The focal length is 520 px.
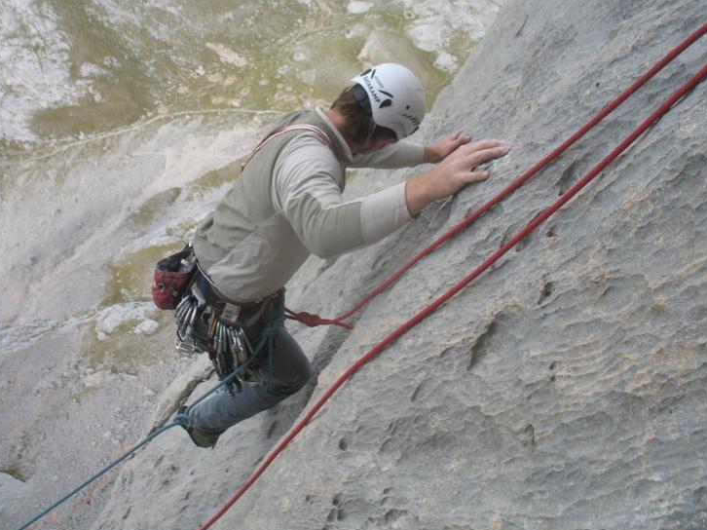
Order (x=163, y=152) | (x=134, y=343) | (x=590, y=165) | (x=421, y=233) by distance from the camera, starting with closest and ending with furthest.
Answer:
(x=590, y=165)
(x=421, y=233)
(x=134, y=343)
(x=163, y=152)

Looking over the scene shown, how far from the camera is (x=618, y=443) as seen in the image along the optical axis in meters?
2.17

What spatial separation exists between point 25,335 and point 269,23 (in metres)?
15.9

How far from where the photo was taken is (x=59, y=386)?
11.6 m

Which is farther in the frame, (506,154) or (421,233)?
(421,233)

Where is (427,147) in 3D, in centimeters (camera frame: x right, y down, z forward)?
(62, -99, 443)

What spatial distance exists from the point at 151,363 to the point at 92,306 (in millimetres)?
3264

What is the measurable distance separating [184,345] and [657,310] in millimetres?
3819

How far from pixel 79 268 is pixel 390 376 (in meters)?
14.3

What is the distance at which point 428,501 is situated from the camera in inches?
106

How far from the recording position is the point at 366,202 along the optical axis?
301cm

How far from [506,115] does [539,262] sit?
1.69 meters

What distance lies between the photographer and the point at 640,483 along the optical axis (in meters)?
2.05

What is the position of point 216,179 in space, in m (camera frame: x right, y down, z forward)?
(-4.49, -2.80, 17.17)

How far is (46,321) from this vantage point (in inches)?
540

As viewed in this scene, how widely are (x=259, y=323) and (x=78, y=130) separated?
18.1 meters

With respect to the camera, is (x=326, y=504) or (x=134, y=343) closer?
(x=326, y=504)

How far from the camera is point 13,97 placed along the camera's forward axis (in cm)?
1887

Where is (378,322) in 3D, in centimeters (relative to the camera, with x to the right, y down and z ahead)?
(17, 40, 360)

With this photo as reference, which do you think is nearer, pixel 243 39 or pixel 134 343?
pixel 134 343

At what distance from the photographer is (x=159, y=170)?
17646 mm

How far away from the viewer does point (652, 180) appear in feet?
7.78

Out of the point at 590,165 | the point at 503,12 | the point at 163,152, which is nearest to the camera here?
the point at 590,165
